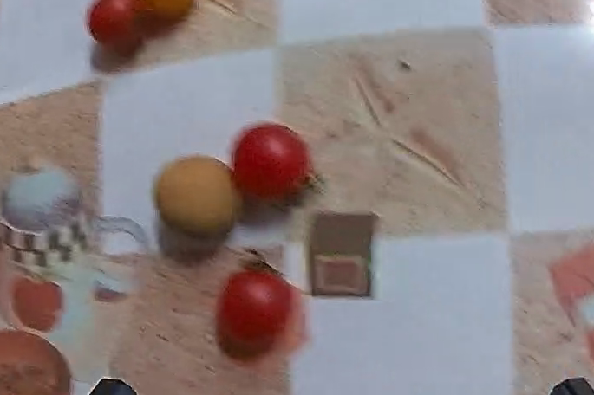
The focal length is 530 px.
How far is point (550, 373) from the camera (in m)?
0.146
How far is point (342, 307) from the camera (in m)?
0.157
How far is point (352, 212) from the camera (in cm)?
15.7
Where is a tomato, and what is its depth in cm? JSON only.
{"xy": [254, 311], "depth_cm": 14.5}
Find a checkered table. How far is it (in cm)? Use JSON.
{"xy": [397, 99], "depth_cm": 15.5}
